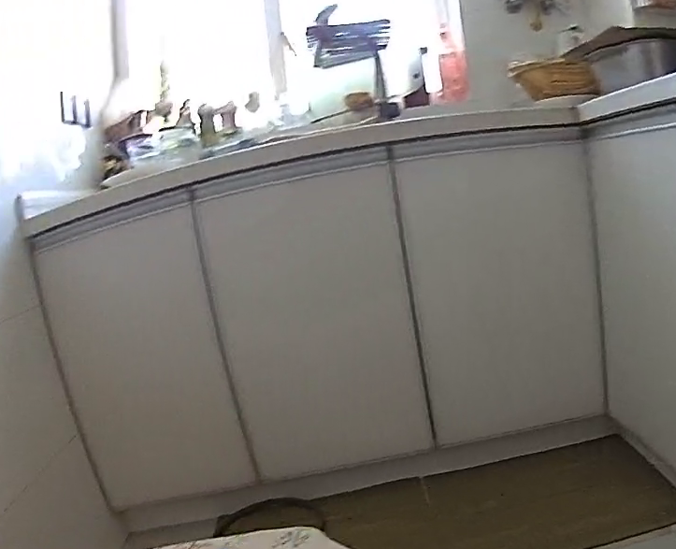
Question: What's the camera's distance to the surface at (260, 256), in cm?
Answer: About 115.2 centimeters.

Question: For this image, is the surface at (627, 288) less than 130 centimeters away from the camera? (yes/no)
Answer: yes

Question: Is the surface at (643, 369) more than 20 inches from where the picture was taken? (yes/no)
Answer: yes

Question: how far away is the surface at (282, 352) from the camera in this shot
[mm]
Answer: About 1175 millimeters.

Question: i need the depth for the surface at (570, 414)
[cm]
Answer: I'd estimate 118.3 centimeters.

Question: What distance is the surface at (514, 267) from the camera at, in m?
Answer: Close to 1.142 meters.

